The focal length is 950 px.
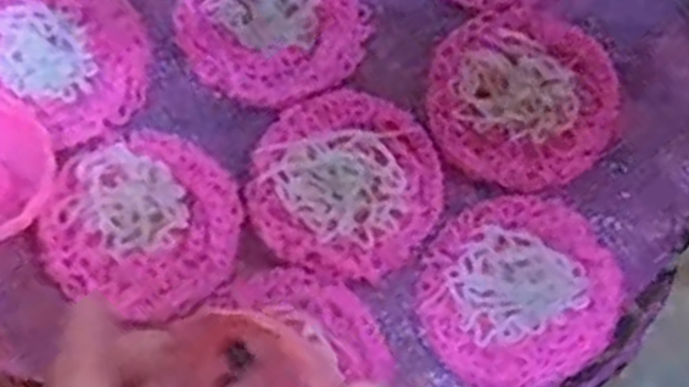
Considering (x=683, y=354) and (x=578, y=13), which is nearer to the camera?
(x=578, y=13)

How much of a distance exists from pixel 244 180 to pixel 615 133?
155 mm

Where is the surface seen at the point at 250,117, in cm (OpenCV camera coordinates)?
(-3.8, -3.1, 41.3)

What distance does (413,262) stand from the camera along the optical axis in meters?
0.381

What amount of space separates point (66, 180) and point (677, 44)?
0.260m

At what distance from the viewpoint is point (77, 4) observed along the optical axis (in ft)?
1.425

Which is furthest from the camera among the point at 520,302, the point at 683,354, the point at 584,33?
the point at 683,354

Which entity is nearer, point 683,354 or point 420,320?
point 420,320

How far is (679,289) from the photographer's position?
4.418 ft

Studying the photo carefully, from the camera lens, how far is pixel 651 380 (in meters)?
1.262

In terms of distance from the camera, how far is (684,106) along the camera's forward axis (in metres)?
0.388

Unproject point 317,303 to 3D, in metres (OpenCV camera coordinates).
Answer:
(-0.010, 0.044, 0.377)

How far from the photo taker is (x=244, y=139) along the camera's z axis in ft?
1.344

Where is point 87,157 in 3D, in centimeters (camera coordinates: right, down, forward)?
(-10.3, -1.3, 40.7)

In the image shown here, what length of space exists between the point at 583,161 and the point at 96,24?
0.215m

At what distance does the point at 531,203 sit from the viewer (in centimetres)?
38.0

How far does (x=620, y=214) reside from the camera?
1.230ft

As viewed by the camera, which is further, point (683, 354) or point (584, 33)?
point (683, 354)

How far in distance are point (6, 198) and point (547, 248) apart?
216 millimetres

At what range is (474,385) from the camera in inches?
14.08

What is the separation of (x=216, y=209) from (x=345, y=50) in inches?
3.54

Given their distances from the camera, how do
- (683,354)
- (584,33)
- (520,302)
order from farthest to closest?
(683,354) > (584,33) > (520,302)

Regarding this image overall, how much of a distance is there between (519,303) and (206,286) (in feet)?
0.409
